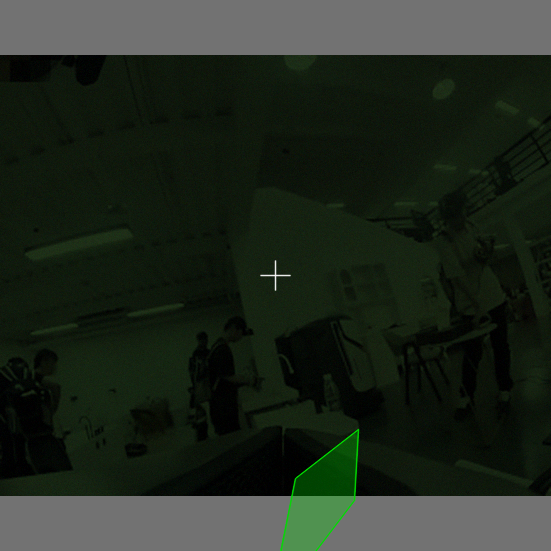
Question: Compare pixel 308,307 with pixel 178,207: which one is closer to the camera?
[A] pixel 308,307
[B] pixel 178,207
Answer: B

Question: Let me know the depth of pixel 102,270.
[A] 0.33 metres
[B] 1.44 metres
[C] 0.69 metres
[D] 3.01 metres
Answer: D

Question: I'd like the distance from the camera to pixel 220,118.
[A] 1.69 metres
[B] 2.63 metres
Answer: A

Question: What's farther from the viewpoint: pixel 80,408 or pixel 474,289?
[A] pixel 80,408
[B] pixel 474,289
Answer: A

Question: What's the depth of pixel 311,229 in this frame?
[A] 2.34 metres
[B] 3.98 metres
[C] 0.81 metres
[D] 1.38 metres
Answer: B

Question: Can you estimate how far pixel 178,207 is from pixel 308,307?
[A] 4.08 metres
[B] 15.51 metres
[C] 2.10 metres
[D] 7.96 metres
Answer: C

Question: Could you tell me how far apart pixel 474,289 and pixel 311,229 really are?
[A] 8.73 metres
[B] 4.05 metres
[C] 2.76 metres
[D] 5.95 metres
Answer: C

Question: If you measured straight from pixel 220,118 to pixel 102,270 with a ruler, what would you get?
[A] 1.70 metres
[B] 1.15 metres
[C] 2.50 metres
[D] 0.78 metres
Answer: C

